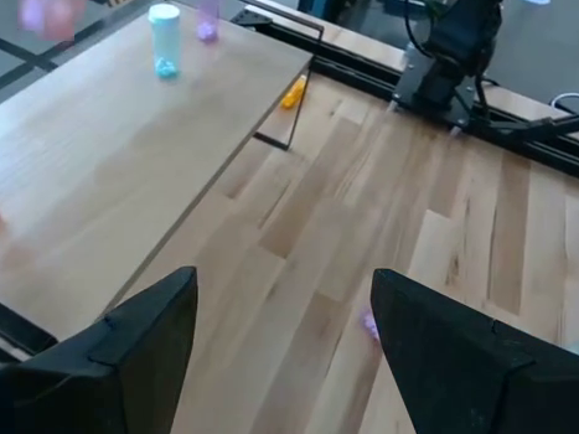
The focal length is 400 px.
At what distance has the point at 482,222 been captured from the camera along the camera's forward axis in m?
0.563

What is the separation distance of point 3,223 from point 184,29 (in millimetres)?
299

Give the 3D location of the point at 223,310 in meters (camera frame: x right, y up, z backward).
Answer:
(-0.069, -0.097, -0.413)

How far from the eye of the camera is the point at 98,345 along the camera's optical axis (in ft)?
0.199

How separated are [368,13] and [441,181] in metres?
2.295

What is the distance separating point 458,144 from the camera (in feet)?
2.168

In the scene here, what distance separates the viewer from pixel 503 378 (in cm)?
6.3

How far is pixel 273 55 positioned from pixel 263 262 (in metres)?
0.232

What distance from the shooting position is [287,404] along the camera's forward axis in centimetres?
37.1

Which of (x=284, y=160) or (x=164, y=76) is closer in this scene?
(x=164, y=76)

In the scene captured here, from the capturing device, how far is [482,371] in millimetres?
68

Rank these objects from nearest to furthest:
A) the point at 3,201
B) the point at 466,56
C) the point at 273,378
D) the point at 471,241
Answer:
the point at 3,201 → the point at 273,378 → the point at 471,241 → the point at 466,56

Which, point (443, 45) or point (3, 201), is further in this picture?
point (443, 45)

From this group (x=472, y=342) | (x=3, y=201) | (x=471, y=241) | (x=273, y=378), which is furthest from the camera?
(x=471, y=241)

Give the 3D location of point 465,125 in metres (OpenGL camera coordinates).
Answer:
(0.277, 0.145, -0.660)

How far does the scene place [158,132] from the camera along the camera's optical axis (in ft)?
1.119

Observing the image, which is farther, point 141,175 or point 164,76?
point 164,76

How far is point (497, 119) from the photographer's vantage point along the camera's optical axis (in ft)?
2.253

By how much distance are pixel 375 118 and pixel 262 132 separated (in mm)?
195

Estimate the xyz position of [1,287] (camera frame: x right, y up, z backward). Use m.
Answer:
(-0.181, -0.044, -0.237)

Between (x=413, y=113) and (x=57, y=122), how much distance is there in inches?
21.67

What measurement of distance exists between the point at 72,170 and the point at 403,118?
0.534 m

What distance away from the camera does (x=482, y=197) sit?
59.2 cm
